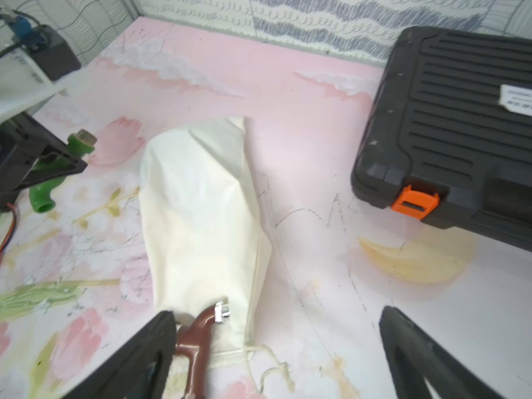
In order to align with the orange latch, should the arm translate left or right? Right.
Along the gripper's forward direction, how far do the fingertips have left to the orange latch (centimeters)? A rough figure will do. Approximately 16 centimeters.
